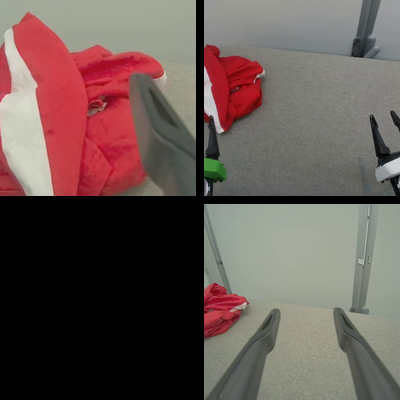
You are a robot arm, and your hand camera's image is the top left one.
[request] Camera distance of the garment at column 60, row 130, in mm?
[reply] 277 millimeters.
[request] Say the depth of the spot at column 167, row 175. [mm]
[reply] 82 millimeters.
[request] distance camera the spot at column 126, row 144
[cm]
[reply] 29 centimeters.
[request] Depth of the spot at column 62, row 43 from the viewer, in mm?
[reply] 347 millimeters.
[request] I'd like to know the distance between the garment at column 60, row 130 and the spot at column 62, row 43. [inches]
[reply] 4 inches.
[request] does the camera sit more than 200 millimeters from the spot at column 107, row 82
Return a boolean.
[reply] True
